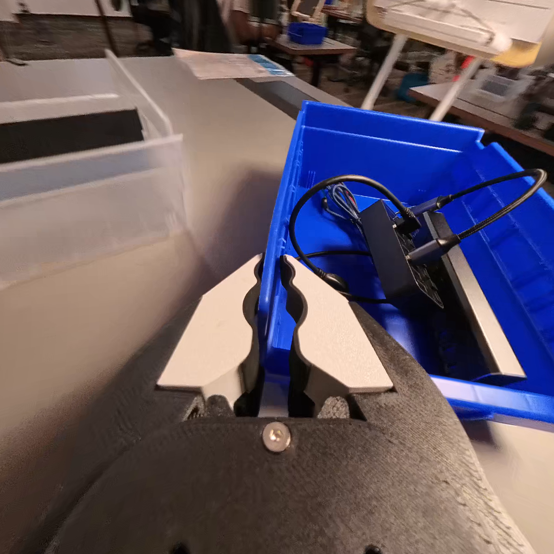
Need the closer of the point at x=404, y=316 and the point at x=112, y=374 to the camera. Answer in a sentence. It looks like the point at x=112, y=374 is nearer.
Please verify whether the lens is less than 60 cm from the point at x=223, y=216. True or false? True
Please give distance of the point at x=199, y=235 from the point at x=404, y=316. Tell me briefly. 23.2 cm
